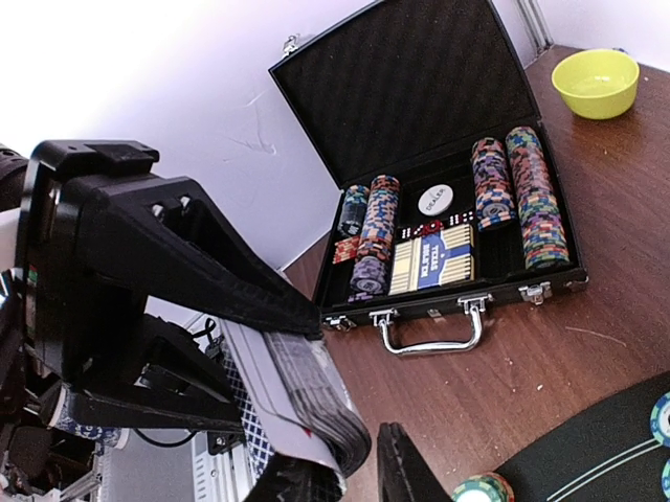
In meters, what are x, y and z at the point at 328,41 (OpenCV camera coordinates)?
(-0.015, -0.260, 0.396)

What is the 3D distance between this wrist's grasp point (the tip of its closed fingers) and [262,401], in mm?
29

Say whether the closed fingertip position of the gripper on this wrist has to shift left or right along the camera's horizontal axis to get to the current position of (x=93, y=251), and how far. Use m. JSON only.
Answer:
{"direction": "left", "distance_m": 0.067}

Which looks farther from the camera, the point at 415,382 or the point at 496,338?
the point at 415,382

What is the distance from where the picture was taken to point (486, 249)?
332 millimetres

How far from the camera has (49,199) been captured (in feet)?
0.260

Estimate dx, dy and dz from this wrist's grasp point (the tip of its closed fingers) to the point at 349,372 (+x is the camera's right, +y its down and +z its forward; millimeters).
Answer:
(8, 78, 269)

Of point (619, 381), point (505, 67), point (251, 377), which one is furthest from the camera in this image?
point (505, 67)

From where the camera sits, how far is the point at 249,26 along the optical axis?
41.0 cm

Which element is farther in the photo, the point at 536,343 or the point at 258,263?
the point at 536,343

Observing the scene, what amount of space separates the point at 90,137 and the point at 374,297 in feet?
1.520

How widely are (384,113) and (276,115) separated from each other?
16.5 centimetres

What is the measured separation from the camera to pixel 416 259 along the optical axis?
0.361m

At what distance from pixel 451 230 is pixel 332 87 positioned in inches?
9.63

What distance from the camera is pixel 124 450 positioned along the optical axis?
21.17 inches

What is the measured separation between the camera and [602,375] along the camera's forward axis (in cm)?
20.4

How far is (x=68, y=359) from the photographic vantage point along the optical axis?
0.090m

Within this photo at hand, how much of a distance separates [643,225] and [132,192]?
0.364 metres

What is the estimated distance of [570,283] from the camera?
0.249 meters

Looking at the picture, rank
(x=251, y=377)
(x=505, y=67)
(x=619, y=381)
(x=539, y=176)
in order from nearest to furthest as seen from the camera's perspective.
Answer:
(x=251, y=377) < (x=619, y=381) < (x=539, y=176) < (x=505, y=67)

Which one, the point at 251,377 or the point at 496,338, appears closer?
the point at 251,377

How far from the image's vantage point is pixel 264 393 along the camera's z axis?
83 mm

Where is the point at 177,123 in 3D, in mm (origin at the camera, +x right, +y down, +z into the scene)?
(-235, -180, 458)

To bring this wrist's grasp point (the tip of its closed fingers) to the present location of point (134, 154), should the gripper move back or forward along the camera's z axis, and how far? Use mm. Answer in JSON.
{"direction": "forward", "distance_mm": 17}

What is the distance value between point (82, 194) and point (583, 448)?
305 millimetres

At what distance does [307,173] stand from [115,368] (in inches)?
18.73

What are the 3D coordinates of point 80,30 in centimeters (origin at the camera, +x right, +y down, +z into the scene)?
(-35.6, -29.8, 33.2)
